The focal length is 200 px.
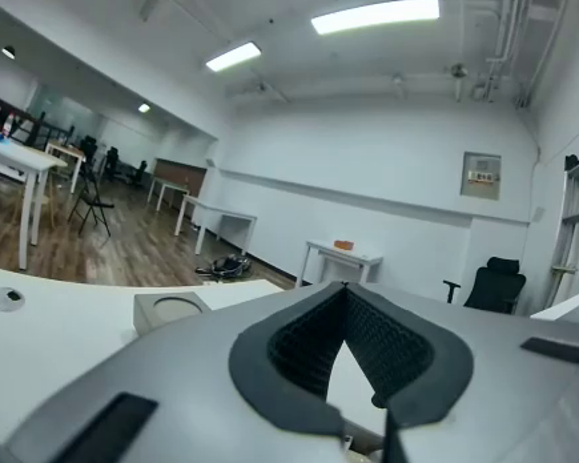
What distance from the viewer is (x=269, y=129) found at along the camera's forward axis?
3.645 m

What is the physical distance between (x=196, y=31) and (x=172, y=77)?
1064 millimetres

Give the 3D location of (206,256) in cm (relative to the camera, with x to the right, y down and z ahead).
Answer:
(-124.1, 39.0, 312.8)

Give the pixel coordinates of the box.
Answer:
(167, 310)

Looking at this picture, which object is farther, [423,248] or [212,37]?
[212,37]

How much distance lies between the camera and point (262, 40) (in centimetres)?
229.8

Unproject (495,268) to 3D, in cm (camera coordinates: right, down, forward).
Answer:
(201.0, 50.9, 140.3)

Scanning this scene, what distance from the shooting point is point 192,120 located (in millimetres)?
3802

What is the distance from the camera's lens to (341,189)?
104.83 inches

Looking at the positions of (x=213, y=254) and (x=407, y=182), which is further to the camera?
(x=213, y=254)

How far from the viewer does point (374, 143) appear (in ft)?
7.800

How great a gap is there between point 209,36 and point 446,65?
3.822 meters

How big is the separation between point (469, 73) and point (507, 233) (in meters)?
2.007

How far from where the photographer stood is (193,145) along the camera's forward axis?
205.32 inches

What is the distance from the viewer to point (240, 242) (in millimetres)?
3877

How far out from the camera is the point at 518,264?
119.3 cm

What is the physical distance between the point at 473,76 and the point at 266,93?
3.613 meters

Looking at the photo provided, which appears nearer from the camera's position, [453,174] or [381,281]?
[453,174]
